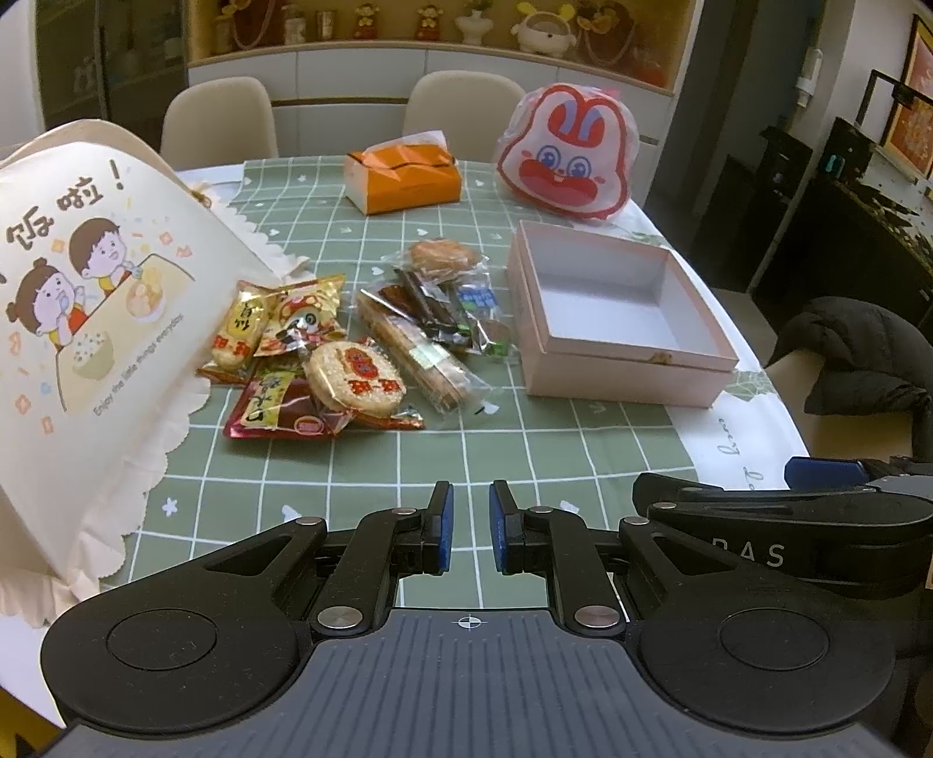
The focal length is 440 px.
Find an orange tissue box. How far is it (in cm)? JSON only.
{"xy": [403, 178], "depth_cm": 54.2}
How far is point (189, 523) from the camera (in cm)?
25.6
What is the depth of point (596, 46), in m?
1.199
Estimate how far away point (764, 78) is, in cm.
181.0
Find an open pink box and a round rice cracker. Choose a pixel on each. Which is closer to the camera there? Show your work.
Open pink box: pixel (613, 315), depth ≈ 47.4 cm
Round rice cracker: pixel (356, 379), depth ≈ 32.2 cm
Comparison: 32.2 < 47.4
Closer to the camera: round rice cracker
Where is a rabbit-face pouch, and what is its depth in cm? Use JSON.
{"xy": [563, 158], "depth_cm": 56.7}
